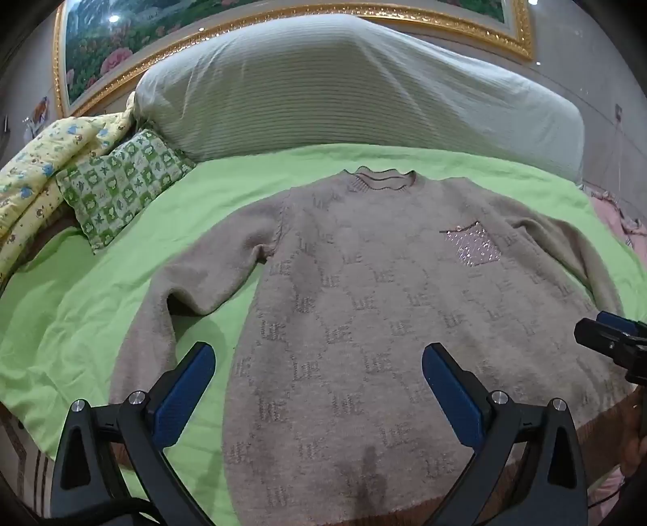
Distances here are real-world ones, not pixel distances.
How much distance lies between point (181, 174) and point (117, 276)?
13.41 inches

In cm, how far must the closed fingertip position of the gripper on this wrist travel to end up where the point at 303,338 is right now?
10.3

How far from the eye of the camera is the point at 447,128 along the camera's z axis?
18.34 inches

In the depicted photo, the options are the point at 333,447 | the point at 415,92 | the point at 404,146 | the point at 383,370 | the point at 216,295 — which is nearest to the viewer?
the point at 333,447

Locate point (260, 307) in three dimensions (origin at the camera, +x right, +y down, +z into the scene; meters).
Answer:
(-0.057, 0.033, 0.237)

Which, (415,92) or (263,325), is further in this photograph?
(415,92)

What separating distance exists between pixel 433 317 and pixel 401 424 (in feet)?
0.379

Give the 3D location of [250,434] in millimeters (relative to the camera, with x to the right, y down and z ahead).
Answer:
(-53, 123, 158)

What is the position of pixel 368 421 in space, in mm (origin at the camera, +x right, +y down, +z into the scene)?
(37, 113, 168)

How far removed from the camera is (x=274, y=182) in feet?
1.533

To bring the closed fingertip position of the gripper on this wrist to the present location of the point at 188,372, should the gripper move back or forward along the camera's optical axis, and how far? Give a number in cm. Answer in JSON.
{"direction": "back", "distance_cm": 4.8}

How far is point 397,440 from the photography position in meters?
0.151

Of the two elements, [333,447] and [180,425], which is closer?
[180,425]

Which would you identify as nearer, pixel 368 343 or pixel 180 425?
pixel 180 425

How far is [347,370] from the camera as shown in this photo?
20.3 cm

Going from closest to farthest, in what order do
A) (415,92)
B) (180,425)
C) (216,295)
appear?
1. (180,425)
2. (216,295)
3. (415,92)

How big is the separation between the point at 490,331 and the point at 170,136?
0.775 meters

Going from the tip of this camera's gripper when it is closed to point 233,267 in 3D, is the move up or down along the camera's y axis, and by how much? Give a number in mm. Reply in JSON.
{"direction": "up", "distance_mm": 42}

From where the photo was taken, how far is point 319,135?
512 millimetres

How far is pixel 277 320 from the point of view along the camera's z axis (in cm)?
23.2

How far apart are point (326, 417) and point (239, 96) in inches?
23.92

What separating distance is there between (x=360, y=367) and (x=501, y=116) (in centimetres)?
68.7

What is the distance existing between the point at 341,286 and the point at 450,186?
1.080ft

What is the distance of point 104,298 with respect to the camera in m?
0.280

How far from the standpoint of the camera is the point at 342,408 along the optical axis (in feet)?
0.582

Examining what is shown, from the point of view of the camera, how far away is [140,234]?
399 millimetres

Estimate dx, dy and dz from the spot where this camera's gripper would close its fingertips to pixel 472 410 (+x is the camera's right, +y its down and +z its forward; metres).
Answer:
(0.049, 0.009, -0.070)
